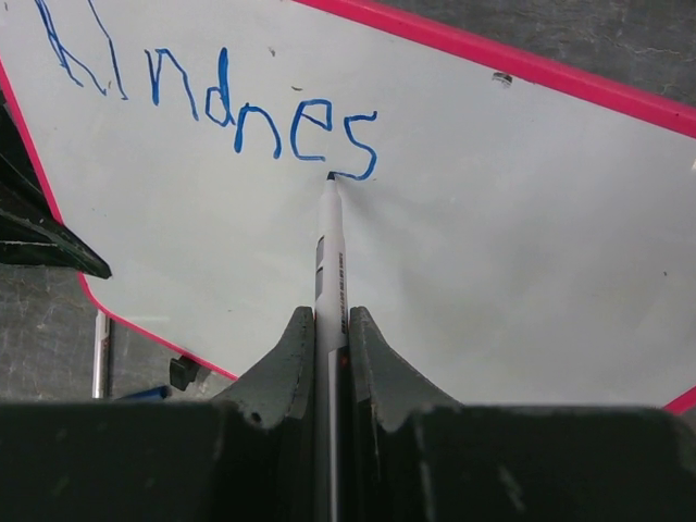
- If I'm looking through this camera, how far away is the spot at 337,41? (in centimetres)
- It's about 15.3 cm away.
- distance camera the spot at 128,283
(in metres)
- That's 0.320 m.
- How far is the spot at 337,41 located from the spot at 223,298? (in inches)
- Around 7.1 in, point to point.
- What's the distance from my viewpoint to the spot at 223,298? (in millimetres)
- Roughly 287 mm.
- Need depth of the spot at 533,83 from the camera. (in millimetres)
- Close to 137 mm.
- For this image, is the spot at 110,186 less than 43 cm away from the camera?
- yes
